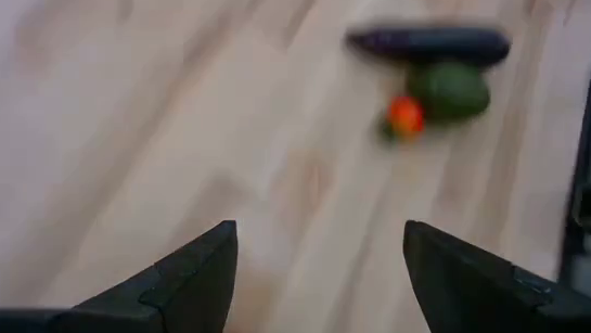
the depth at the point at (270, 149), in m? I'd say 0.280 metres.
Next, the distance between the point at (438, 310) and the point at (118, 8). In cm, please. Around 30.6 centimetres.
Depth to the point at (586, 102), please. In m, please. I'd estimate 0.399 metres.
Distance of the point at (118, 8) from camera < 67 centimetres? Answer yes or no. Yes
